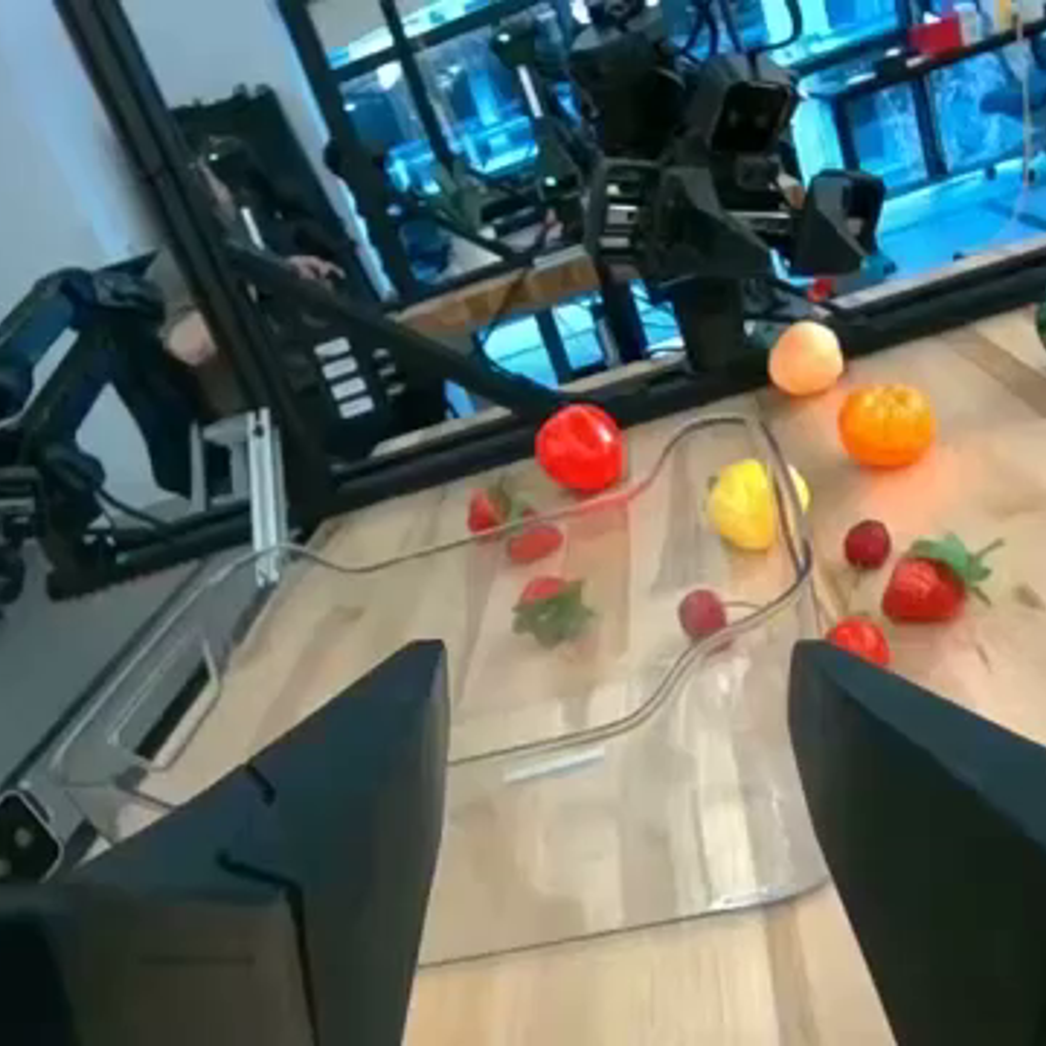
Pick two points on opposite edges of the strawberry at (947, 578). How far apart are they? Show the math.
True span ≈ 4.1 cm
Endpoints: (890, 578), (986, 578)
Span in the image = 986 - 890 = 96 px
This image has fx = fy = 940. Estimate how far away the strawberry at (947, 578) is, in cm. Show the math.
Distance from the camera = focal length · true span / span in the image = 940 · 4.1 / 96 = 40.1 cm
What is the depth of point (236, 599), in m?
0.683
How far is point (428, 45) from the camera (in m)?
2.298
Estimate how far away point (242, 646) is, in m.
0.625
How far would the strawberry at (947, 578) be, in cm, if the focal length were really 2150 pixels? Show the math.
Distance from the camera = focal length · true span / span in the image = 2150 · 4.1 / 96 = 91.8 cm
